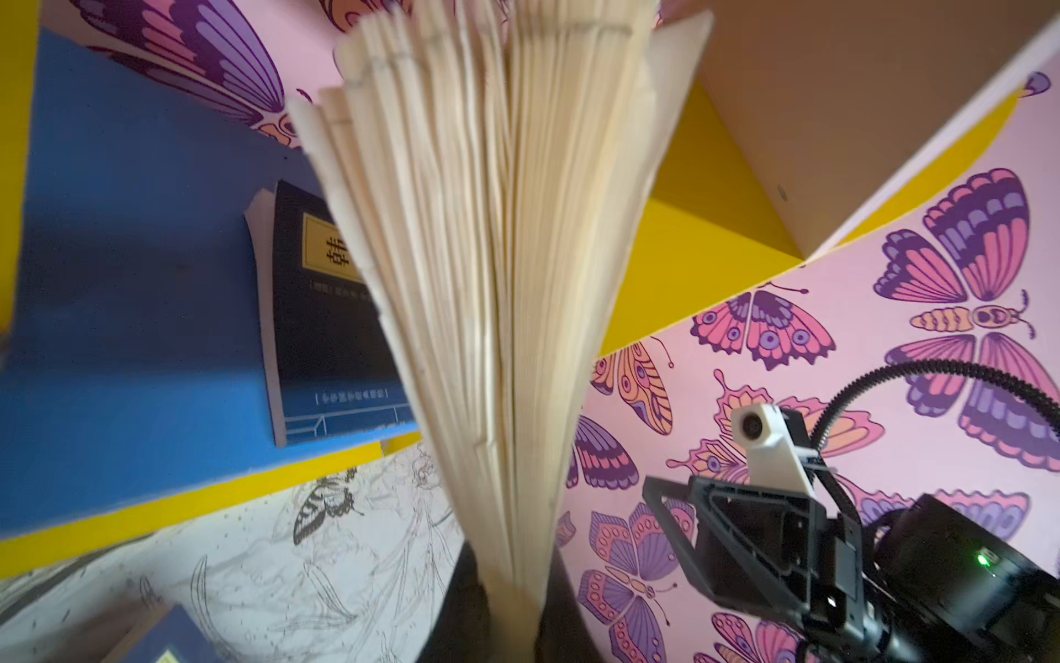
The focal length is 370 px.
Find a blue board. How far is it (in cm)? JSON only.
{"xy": [134, 404], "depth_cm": 14.2}
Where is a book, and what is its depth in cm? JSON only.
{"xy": [333, 383], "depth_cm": 20.6}
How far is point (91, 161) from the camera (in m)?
0.162
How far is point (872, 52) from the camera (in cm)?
10.3
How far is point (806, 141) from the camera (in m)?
0.160
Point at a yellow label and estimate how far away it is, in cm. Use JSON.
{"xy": [326, 254], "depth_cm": 22.2}
